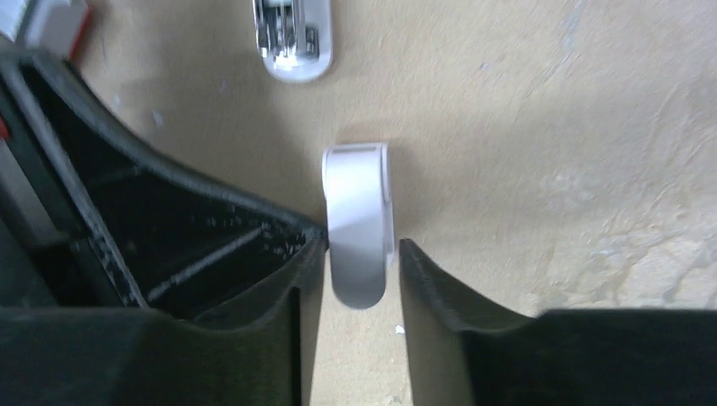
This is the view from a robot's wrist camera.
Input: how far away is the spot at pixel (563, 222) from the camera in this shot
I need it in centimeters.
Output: The spot at pixel (563, 222) sits about 17.4 cm away.
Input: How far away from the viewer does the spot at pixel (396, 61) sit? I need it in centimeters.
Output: Close to 15.7 cm.
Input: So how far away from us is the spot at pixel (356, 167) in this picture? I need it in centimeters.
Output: I'd say 14.2 cm.
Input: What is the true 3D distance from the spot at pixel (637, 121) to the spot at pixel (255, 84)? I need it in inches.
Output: About 6.6 in.
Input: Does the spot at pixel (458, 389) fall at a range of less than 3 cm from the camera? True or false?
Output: false
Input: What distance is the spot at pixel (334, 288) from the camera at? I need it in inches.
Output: The camera is 5.9 in from the spot at pixel (334, 288).
